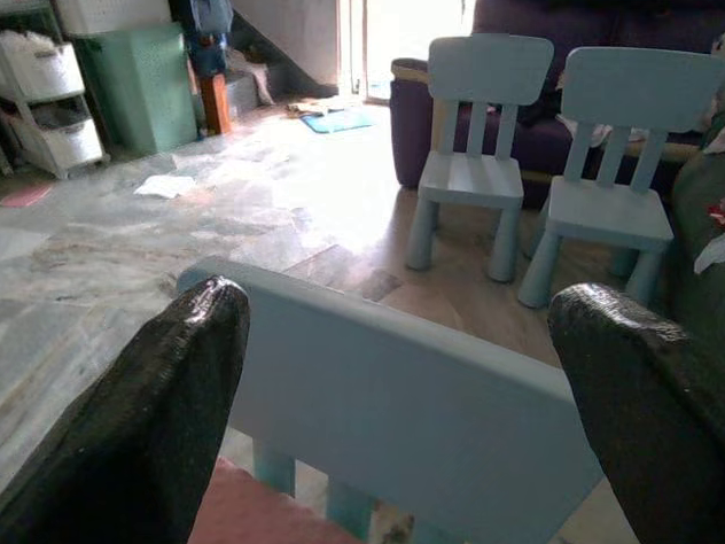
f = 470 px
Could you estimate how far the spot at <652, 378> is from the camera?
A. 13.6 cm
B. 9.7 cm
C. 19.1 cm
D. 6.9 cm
D
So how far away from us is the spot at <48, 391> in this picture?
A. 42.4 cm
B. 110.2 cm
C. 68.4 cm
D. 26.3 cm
B
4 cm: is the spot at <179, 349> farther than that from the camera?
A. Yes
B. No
A
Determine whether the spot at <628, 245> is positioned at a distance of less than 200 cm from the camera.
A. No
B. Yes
B
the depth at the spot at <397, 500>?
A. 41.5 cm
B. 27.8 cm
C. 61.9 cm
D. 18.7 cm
A
